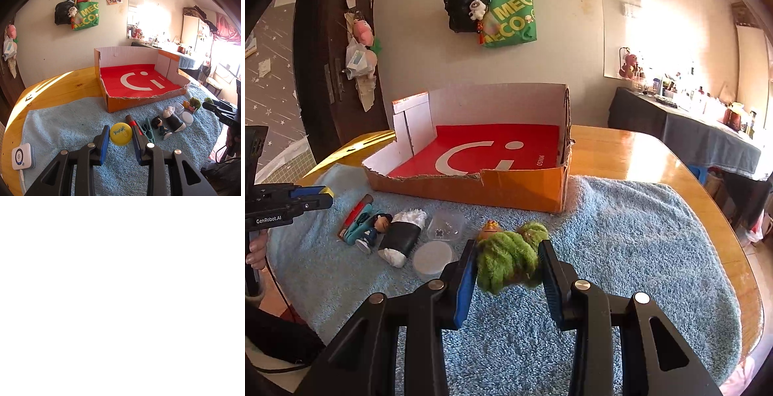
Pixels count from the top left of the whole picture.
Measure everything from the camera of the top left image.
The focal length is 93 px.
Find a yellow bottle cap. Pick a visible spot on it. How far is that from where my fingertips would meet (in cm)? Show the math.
Where the fingertips would meet: pixel (120, 129), depth: about 13.1 cm
Yellow bottle cap: pixel (121, 134), depth: about 10.8 cm
Ahead = object depth - fingertip depth = 10.8 - 13.1 = -2.3 cm
Right of the fingertips: about 0.0 cm
Down from the fingertips: about 0.1 cm
Straight-line distance = sqrt(ahead^2 + right^2 + down^2) = sqrt((-2.3)^2 + 0.0^2 + 0.1^2) = 2.3 cm
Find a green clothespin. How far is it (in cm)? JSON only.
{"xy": [148, 131], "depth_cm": 16.1}
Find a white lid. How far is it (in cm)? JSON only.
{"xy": [186, 118], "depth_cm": 17.9}
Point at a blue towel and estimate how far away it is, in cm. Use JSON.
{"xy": [63, 120], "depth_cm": 17.7}
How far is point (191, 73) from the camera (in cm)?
122.6
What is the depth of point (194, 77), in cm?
126.8
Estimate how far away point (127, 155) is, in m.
0.135
